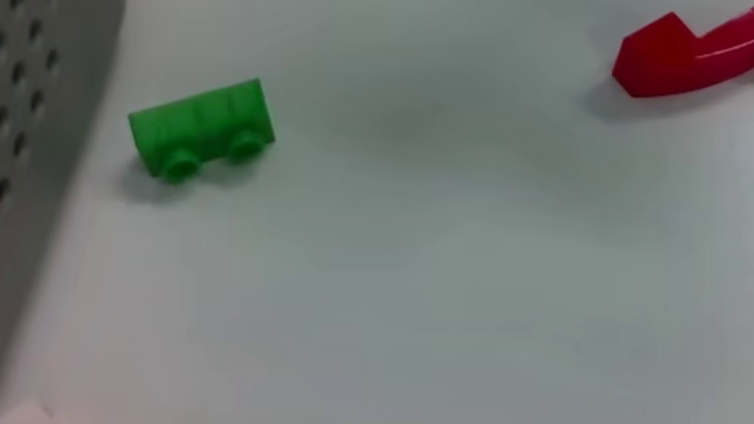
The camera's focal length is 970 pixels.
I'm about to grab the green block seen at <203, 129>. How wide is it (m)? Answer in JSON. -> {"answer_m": 0.017}
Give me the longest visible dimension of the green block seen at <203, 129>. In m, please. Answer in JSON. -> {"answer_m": 0.031}
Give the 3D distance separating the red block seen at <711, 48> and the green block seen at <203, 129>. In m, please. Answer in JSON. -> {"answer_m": 0.123}
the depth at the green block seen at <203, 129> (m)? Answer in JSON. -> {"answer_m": 0.225}
